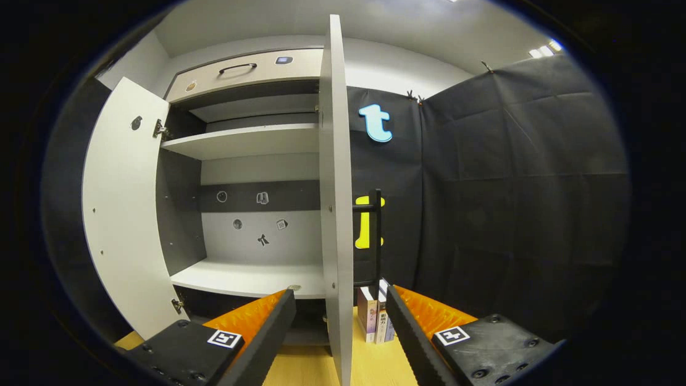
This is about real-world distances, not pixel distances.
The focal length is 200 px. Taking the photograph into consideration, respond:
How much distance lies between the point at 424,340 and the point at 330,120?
205mm

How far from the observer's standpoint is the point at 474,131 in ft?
2.460

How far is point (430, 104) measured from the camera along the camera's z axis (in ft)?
3.493

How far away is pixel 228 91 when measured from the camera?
0.413 m

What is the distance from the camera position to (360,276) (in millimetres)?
1026

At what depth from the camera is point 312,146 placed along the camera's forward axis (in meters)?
0.584

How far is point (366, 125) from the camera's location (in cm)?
107.8

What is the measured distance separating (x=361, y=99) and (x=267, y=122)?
0.696m

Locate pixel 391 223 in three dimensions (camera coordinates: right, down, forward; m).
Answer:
(0.272, 0.189, 1.063)

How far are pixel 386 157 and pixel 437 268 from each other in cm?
75.7

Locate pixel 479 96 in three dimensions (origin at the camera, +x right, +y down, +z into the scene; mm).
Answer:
(672, -544, 688)

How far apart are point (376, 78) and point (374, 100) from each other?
305 mm

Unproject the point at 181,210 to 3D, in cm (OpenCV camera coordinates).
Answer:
(-53.6, 6.0, 49.2)

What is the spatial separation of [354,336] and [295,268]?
0.411 m

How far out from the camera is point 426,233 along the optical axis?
104.0 cm

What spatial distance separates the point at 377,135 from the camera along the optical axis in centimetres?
107.2

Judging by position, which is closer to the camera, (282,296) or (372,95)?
(282,296)

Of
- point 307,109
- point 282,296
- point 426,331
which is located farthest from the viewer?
point 307,109

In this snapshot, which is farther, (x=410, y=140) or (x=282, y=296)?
(x=410, y=140)

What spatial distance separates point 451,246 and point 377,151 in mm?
703

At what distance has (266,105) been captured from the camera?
0.560m

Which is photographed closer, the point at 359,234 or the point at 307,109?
the point at 307,109

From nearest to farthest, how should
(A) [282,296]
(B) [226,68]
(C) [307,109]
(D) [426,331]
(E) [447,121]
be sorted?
(D) [426,331], (A) [282,296], (B) [226,68], (C) [307,109], (E) [447,121]
